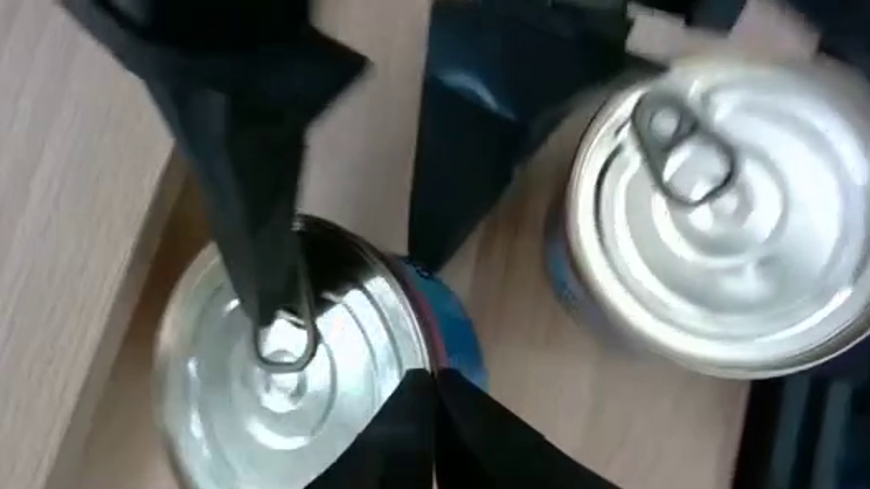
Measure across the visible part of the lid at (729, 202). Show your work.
Physical size ~ 7.9 cm
Edges: (729, 60), (729, 375)
Apparent size = 375 - 60 = 315 px
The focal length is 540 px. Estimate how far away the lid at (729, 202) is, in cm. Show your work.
Depth = focal length * physical size / apparent size = 540 * 7.9 / 315 = 13.5 cm
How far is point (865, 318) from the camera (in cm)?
12.0
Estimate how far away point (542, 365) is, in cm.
17.0
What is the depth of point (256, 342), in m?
0.13
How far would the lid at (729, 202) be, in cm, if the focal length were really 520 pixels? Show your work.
Depth = focal length * physical size / apparent size = 520 * 7.9 / 315 = 13.0 cm
